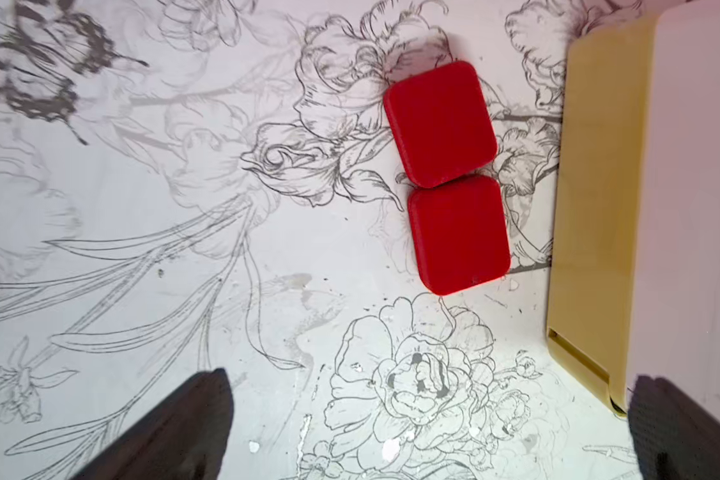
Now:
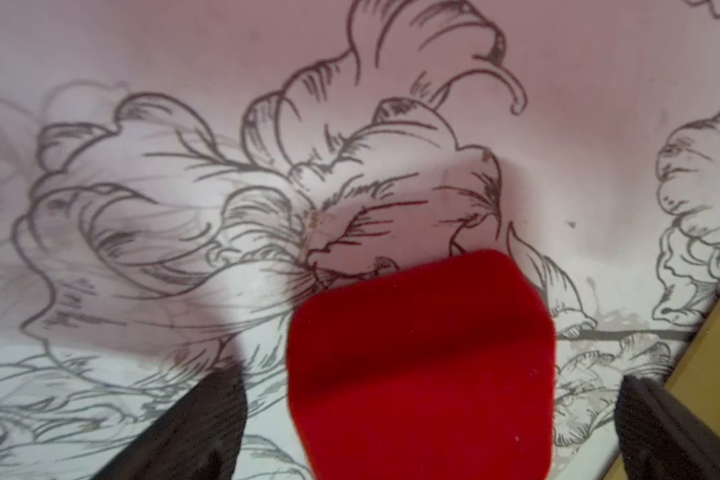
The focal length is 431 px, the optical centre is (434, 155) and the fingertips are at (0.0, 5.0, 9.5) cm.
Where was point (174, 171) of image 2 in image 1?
[341, 41]
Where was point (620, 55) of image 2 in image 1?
out of view
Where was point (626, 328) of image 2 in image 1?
[526, 114]
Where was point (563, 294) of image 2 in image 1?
[489, 94]
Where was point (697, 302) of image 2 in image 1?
[555, 99]
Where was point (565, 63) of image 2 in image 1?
out of view
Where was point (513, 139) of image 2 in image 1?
[448, 24]
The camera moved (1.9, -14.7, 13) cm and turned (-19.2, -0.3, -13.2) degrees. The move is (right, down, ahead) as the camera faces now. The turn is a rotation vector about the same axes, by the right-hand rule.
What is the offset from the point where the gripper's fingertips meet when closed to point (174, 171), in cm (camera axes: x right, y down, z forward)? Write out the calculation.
Match in image 1: (341, 41)
Lens distortion: small
With the camera's turn undone = (341, 41) rotated by (19.2, 0.3, 13.2) degrees = (379, -157)
Parallax in y = -157 - 171 = -328 px
Pixels from centre = -157 - 155 = -312 px
Depth = (focal length · move down - pixels from centre · move ahead) / parallax = (431 · (-14.7) - (-312) · 13) / (-328) = (-6335.7 - (-4056)) / (-328) = -2279.7 / (-328) = 7.0 cm
Right of the camera = (x - centre x) · depth / focal length = (174 - 434) · 7.0 / 431 = -4.2 cm
Down from the camera = (y - centre y) · depth / focal length = (171 - 155) · 7.0 / 431 = 0.3 cm
Offset = (right, down, depth) - fingertips = (-4.2, 0.3, 7.0) - (0.0, 5.0, 9.5) = (-4.2, -4.7, -2.5) cm
Between the fingers? no
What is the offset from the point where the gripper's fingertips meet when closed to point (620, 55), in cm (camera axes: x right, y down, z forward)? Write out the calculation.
Match in image 1: out of view, so can't triangulate
Estimated depth ≈ 8.7 cm
Right of the camera = (x - centre x) · depth / focal length = (620 - 434) · 8.7 / 431 = 3.8 cm
Down from the camera = (y - centre y) · depth / focal length = (55 - 155) · 8.7 / 431 = -2.0 cm
Offset = (right, down, depth) - fingertips = (3.8, -2.0, 8.7) - (0.0, 5.0, 9.5) = (3.8, -7.0, -0.8) cm
Between the fingers? no
